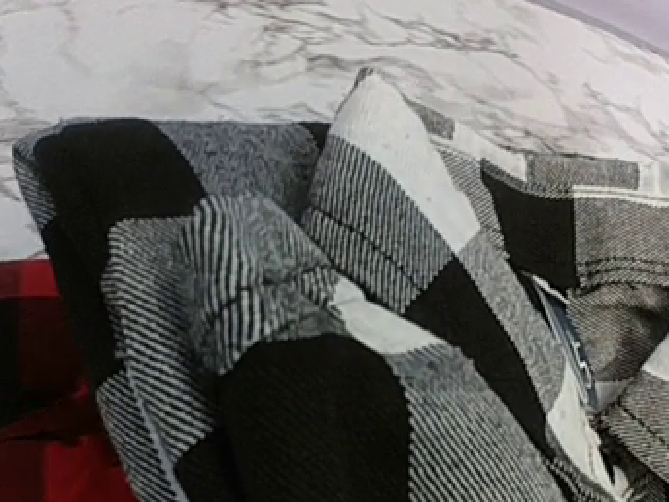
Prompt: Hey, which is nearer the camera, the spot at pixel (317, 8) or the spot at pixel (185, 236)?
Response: The spot at pixel (185, 236).

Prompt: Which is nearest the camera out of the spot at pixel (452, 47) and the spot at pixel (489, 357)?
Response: The spot at pixel (489, 357).

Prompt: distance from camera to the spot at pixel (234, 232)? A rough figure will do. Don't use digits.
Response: Nine centimetres.

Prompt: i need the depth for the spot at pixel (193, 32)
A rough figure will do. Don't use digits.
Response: Thirty-six centimetres.

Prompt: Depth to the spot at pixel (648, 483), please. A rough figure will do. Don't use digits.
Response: Fifteen centimetres.

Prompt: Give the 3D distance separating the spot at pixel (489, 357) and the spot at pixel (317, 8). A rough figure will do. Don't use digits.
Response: Thirty-three centimetres.

